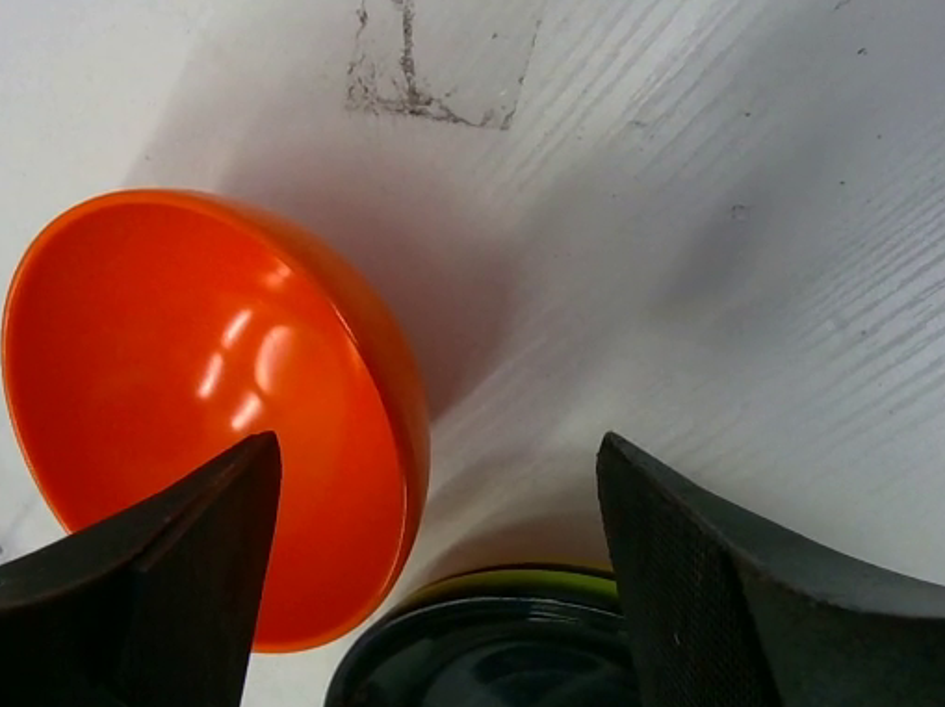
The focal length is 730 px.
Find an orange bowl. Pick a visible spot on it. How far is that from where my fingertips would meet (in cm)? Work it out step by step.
Where the fingertips would meet: at (433, 429), depth ≈ 14.9 cm
Orange bowl: at (179, 321), depth ≈ 18.5 cm
Forward = object depth - fingertip depth = 18.5 - 14.9 = 3.6 cm
Right of the fingertips ≈ -6.5 cm
Down from the fingertips ≈ -2.3 cm
Total distance = √(forward² + right² + down²) = √(3.6² + (-6.5)² + (-2.3)²) = 7.8 cm
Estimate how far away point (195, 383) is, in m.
0.194
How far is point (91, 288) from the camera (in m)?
0.171
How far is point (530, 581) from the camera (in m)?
0.178
